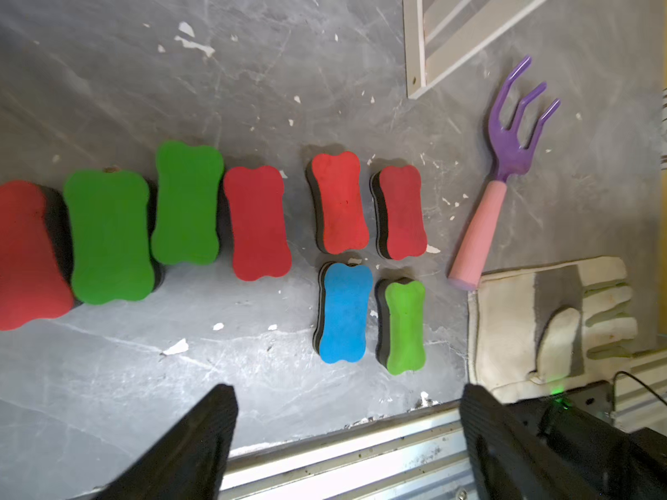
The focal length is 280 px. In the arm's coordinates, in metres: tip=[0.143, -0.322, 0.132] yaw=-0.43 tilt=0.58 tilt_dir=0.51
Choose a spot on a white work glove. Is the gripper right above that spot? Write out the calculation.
White work glove: at (549, 320)
Spot straight below the gripper: (283, 311)
Offset right in the picture: about 0.291 m
Offset up in the picture: about -0.033 m
Picture right, in the arm's axes = (cos(yaw), sin(yaw)) = (cos(-0.43), sin(-0.43)) = (0.909, -0.417)
Picture up, in the arm's axes = (-sin(yaw), cos(yaw)) = (0.417, 0.909)
Move = offset right * picture right + offset up * picture up = 0.291 * (0.909, -0.417) + (-0.033) * (0.417, 0.909) = (0.251, -0.151) m
Goal = tip + move = (0.143, -0.322) + (0.251, -0.151) = (0.394, -0.473) m
Length of the move = sqrt(0.251^2 + (-0.151)^2) = 0.293 m
Lined up (within 0.02 m)? 0.293 >= 0.02, so no
